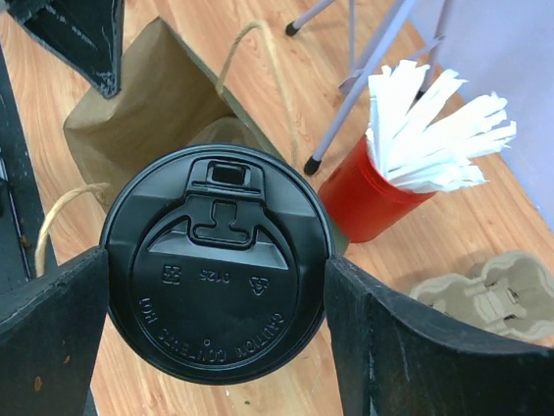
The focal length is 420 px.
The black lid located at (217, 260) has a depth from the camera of 0.139m.
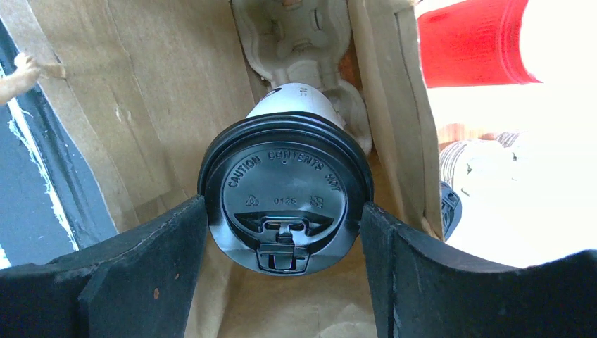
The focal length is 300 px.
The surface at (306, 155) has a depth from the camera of 0.129m.
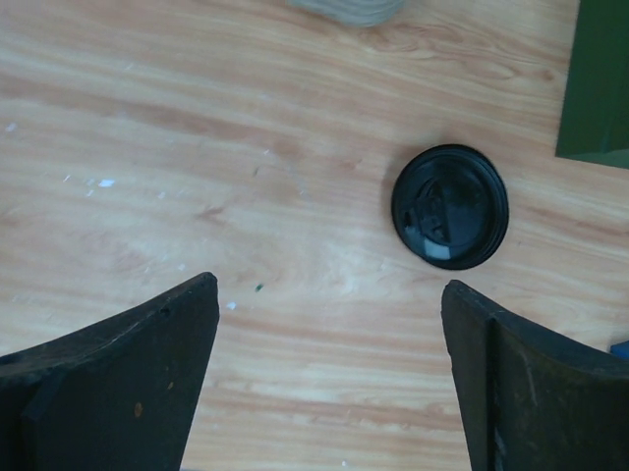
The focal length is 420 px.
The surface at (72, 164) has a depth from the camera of 0.309m.
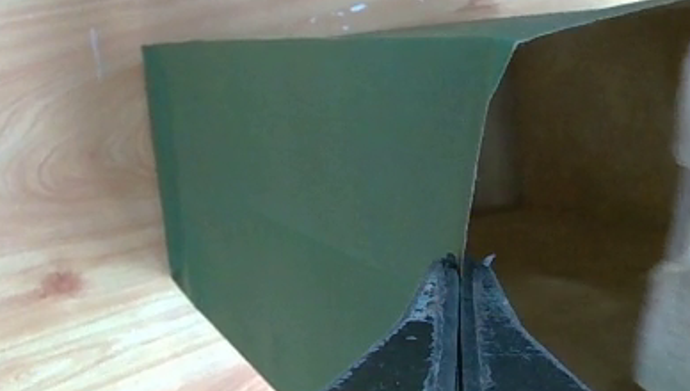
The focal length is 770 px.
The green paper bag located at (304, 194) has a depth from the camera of 0.209m.
